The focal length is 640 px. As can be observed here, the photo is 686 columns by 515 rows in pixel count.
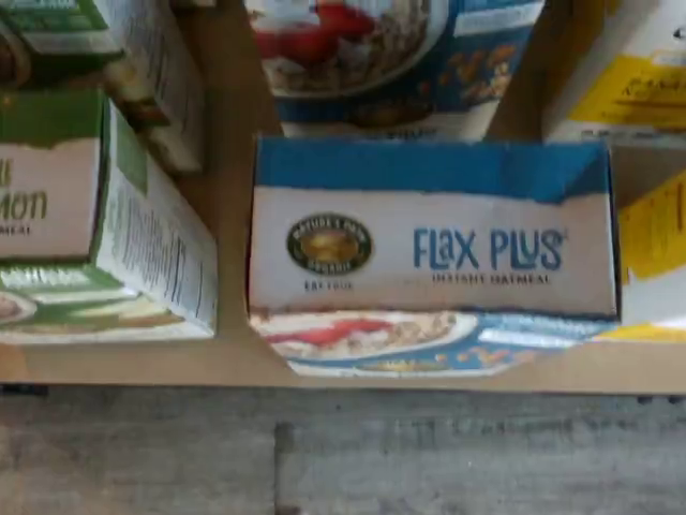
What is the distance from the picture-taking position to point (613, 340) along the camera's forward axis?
1.346 ft

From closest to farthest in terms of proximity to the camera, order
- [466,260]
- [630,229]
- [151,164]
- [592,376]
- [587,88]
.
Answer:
1. [466,260]
2. [151,164]
3. [630,229]
4. [587,88]
5. [592,376]

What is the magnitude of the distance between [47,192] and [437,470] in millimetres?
347

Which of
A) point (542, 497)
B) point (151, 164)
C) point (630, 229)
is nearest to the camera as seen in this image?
point (151, 164)

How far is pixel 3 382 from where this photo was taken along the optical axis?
41.5 centimetres

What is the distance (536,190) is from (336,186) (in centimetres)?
7.0

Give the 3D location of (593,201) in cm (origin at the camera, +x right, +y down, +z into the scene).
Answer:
(8.2, -2.3, 22.2)

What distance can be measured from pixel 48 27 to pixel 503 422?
38.1cm

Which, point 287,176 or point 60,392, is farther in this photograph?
point 60,392

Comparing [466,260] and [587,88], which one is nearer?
[466,260]

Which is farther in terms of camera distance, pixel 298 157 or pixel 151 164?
pixel 151 164

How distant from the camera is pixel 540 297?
21.6 centimetres

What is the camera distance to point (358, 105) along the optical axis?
0.344 meters

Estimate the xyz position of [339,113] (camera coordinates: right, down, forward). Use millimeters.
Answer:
(-7, -85, 351)

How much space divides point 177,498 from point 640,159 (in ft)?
1.310

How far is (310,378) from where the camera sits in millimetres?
406

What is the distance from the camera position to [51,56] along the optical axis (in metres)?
0.287

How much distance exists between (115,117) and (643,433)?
16.58 inches

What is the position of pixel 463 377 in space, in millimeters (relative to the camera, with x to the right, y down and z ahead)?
(70, 67, 404)

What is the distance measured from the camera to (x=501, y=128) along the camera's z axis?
442 mm

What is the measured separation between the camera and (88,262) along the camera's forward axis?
0.704 feet

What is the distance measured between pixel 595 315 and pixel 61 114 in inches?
7.64

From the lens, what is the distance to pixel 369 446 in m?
0.475
